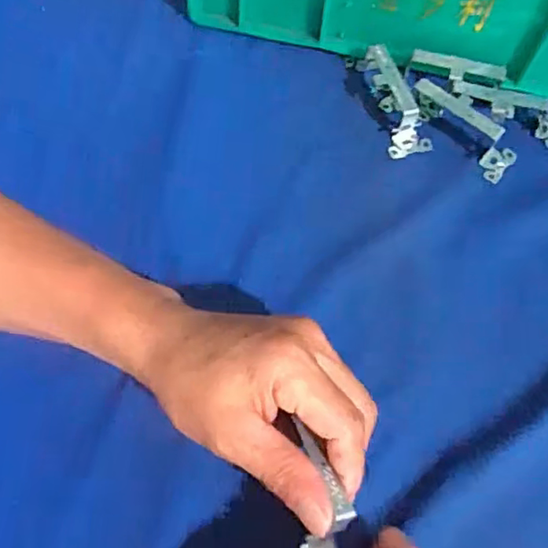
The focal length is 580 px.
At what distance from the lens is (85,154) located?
46.8cm

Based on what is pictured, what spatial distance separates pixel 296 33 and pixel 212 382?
0.315 m

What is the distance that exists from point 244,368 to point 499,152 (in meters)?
0.272

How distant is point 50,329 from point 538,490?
282 mm

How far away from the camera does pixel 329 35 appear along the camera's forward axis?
459 millimetres

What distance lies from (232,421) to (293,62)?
0.308m

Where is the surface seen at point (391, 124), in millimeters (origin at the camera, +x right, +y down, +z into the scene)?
(89, -116, 440)

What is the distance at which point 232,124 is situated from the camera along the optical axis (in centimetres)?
47.2

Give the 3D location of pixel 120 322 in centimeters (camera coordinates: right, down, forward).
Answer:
(-8.3, 2.5, 31.4)

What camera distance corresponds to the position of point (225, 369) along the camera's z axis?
28.0cm

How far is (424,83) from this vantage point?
422 mm

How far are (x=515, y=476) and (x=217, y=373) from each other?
0.180 m

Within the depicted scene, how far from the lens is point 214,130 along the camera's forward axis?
18.67 inches

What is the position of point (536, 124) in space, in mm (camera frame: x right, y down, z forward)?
(199, -116, 442)

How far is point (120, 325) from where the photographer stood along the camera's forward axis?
12.34 inches

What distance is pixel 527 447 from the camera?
13.55 inches

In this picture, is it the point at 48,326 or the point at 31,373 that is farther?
the point at 31,373

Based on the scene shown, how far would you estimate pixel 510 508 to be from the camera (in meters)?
0.329

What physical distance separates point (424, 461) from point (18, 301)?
244 mm
